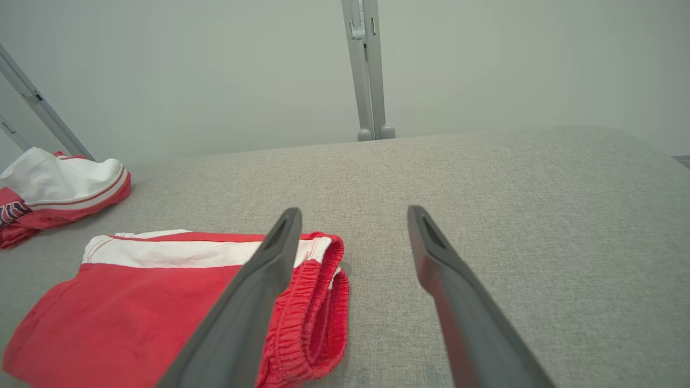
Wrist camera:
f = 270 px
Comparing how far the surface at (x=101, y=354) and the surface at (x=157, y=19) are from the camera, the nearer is the surface at (x=101, y=354).
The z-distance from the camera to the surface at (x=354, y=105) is 71.4 centimetres.
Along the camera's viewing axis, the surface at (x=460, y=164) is 34.9 centimetres out.
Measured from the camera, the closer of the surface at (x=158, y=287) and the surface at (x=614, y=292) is the surface at (x=614, y=292).
